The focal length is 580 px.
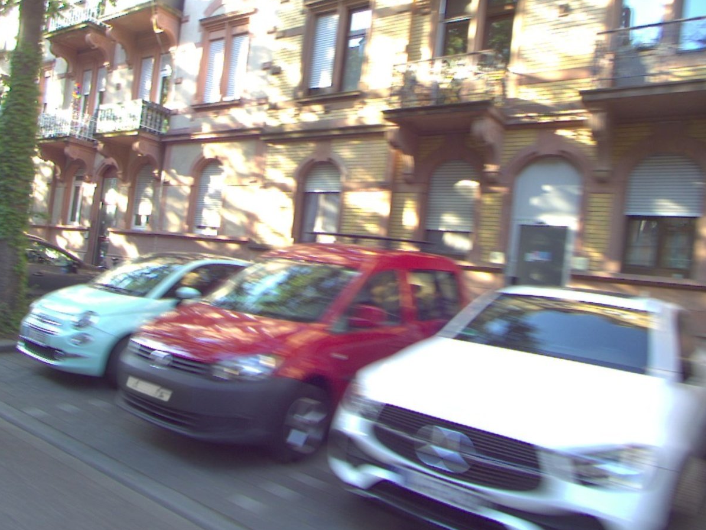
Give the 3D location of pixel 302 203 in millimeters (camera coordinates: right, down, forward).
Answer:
(-1276, -1463, 14293)

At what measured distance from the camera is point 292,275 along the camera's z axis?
6.67m

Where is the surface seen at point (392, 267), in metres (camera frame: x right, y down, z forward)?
(0.39, 0.03, 5.86)

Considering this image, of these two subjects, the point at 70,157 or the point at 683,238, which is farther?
the point at 70,157

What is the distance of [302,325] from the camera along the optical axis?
484 centimetres

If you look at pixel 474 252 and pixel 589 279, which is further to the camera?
pixel 474 252

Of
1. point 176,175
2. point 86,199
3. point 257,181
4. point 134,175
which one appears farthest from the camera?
point 86,199

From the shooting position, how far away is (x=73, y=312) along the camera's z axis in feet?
19.9

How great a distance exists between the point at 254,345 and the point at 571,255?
8.03 meters

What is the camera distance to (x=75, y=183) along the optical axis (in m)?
20.6

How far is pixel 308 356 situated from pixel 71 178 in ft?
62.9

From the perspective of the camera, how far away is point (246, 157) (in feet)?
50.2

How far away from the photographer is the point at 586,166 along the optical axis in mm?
10676

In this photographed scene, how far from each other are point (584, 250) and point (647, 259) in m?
1.08

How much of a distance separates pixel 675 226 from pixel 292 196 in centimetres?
809

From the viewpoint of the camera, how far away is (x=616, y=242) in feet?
33.7

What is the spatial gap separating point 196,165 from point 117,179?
12.6 feet

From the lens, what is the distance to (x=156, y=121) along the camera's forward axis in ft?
56.2

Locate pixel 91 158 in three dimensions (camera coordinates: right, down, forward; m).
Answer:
(-8.97, -3.49, 19.52)

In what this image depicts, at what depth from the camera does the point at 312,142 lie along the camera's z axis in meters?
14.1

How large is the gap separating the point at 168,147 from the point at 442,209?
906 cm

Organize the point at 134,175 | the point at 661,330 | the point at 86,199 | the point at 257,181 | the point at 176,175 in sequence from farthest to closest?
1. the point at 86,199
2. the point at 134,175
3. the point at 176,175
4. the point at 257,181
5. the point at 661,330
